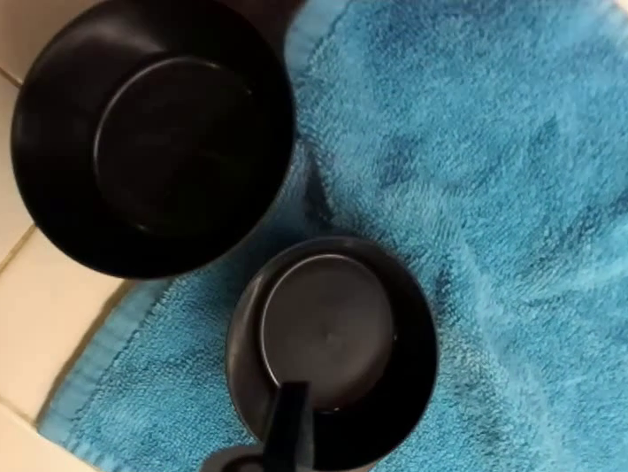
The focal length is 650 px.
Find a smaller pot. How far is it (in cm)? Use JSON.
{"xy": [332, 330], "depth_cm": 27.8}
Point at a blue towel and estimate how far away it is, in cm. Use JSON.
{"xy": [595, 211], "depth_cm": 28.1}
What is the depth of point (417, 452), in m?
0.297
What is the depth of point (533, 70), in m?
0.259
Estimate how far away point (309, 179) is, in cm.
26.3
